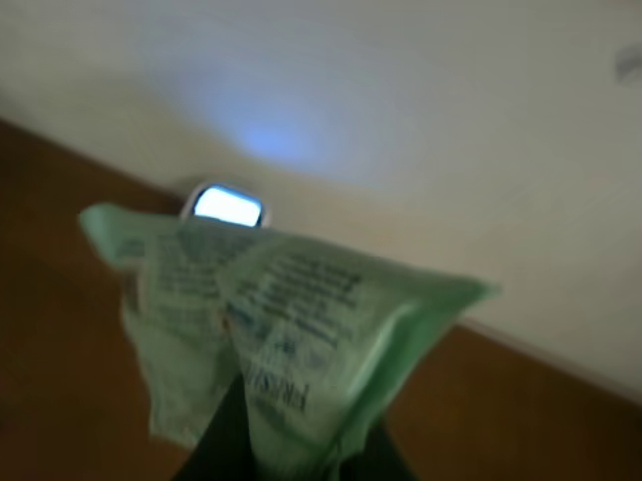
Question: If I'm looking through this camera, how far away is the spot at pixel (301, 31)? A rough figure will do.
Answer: 365 mm

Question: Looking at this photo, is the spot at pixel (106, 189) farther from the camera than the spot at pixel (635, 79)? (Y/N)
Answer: Y

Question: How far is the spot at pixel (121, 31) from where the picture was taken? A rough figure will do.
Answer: 414 mm

